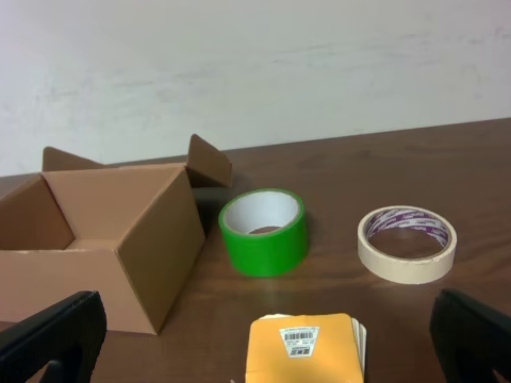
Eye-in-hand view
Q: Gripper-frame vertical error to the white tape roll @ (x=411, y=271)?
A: 0.119 metres down
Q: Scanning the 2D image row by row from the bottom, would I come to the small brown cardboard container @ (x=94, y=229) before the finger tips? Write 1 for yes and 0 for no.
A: 0
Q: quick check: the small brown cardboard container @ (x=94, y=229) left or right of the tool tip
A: left
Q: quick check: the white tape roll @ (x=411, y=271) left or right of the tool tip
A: right
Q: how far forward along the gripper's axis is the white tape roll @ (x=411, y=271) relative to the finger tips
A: 0.174 metres
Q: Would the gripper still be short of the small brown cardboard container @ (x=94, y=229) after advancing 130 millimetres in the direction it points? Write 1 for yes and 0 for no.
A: 1
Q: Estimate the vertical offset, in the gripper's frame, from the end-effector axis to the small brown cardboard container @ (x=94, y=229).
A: 0.157 metres down
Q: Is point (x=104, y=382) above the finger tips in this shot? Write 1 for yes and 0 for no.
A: 0
